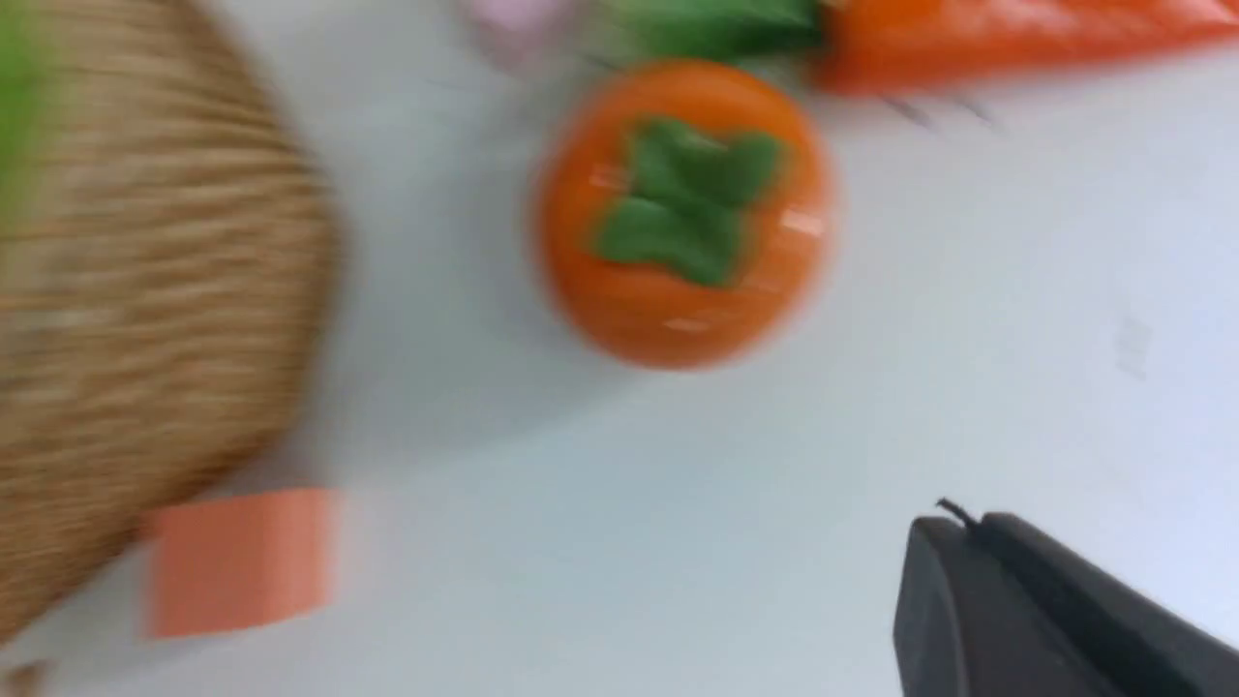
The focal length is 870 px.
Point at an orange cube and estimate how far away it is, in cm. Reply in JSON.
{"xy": [243, 548], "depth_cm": 23.3}
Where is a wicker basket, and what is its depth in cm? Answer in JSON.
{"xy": [131, 429], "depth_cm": 18.5}
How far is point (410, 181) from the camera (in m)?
0.300
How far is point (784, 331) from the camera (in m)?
0.284
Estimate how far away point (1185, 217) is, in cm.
28.7
